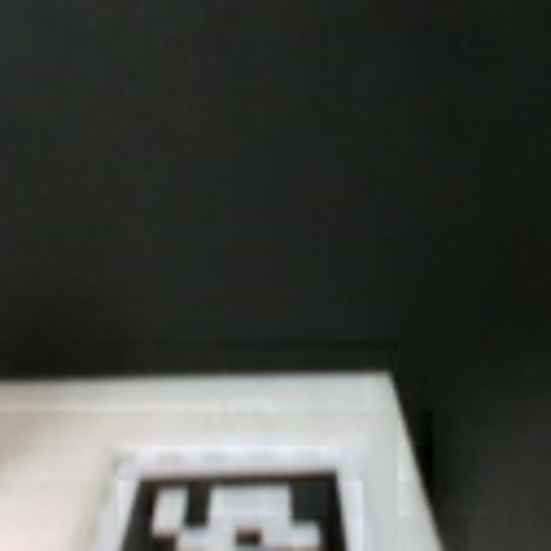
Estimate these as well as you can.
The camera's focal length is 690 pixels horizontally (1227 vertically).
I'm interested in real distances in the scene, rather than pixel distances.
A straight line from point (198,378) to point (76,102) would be 24 mm long.
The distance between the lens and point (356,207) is 85 mm.
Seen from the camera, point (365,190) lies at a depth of 85 mm.
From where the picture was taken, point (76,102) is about 84 mm away.
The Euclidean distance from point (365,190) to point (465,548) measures 30 mm.
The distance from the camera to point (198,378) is 88 mm.
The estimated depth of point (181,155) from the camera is 85 mm.
